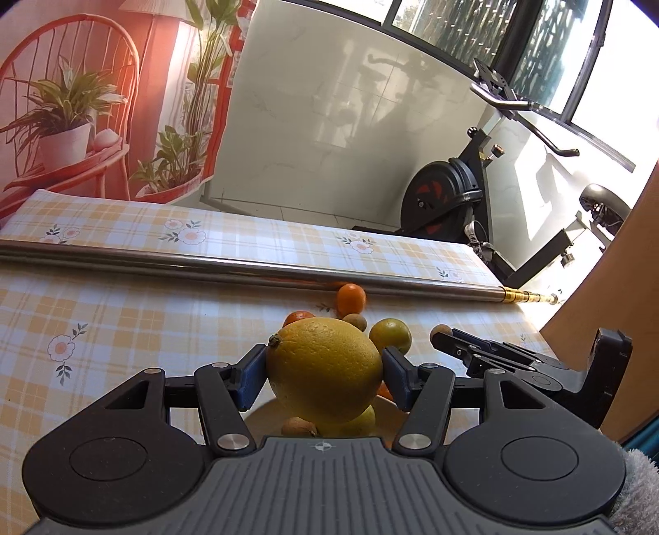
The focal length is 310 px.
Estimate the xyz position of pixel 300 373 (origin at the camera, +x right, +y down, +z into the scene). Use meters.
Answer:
(-0.009, 0.038, 0.121)

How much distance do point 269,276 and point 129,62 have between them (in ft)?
2.06

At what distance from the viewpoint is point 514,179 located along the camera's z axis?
1.17 m

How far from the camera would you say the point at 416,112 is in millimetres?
1312

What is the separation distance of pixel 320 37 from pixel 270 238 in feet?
3.57

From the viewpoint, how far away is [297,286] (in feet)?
1.18

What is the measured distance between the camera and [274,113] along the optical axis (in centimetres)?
117.5

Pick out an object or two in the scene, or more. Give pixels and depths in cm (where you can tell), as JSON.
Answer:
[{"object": "cream bowl", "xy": [258, 416], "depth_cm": 21.2}, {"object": "large yellow lemon", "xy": [325, 370], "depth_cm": 11.9}, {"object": "small brown fruit", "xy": [298, 427]}, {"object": "yellow fruit", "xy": [350, 424]}, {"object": "exercise bike", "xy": [453, 197], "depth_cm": 114.2}]

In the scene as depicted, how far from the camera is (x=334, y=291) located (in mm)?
382

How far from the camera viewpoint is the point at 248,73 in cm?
102.1

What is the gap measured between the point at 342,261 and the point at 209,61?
806mm

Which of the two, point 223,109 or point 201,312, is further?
point 223,109

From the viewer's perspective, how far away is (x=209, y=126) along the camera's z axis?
941 mm

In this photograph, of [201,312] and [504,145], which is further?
[504,145]

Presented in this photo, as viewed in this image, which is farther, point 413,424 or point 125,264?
point 125,264

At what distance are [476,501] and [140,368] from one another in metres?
0.27

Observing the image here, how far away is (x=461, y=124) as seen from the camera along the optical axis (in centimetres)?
137.0

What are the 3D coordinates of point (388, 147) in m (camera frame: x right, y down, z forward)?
(0.324, -0.654, 1.424)
